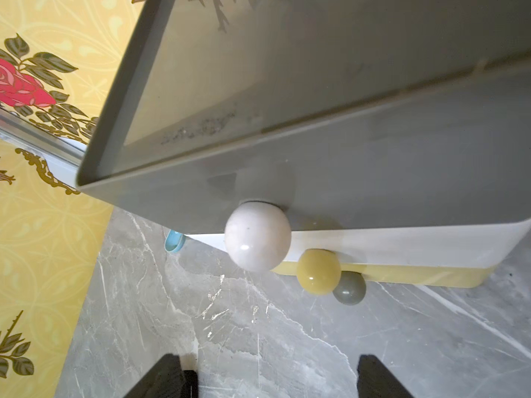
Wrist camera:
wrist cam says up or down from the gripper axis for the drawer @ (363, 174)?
Up

